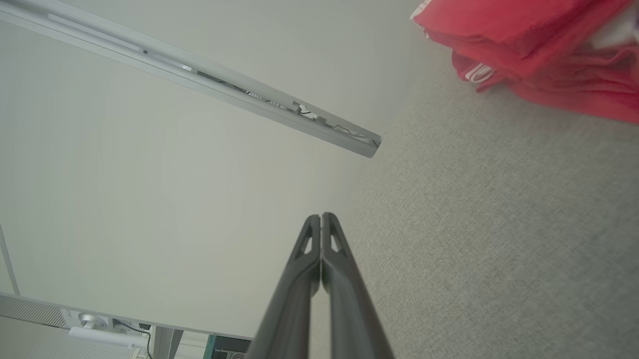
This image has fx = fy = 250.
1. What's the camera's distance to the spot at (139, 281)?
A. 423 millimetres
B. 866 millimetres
B
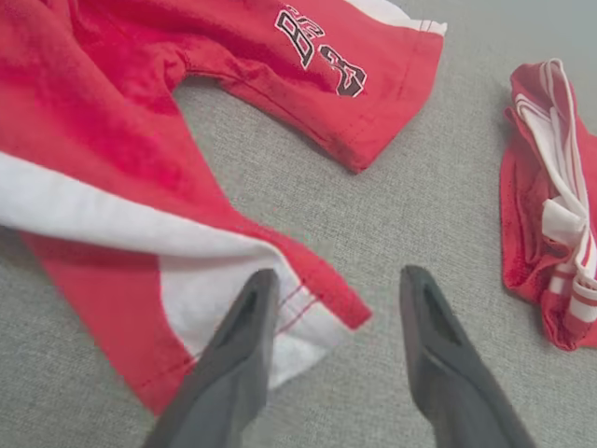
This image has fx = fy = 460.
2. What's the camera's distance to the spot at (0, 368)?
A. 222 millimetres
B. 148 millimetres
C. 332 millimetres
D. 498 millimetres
B
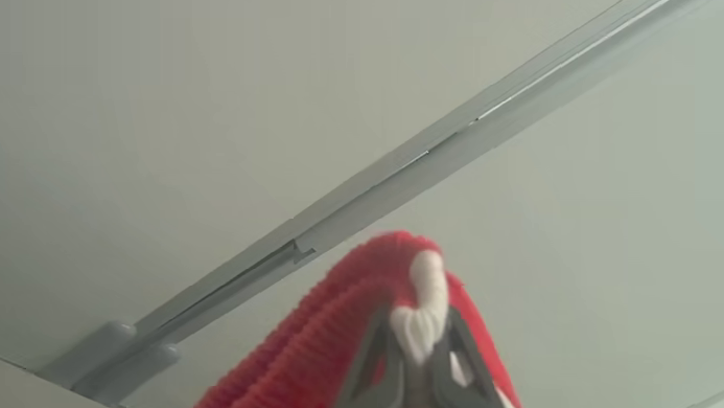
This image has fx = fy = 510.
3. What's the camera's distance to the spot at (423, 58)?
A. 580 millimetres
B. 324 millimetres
A
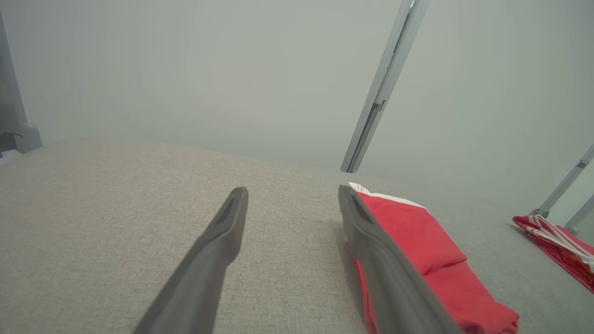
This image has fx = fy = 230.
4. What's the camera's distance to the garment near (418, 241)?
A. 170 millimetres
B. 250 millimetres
B
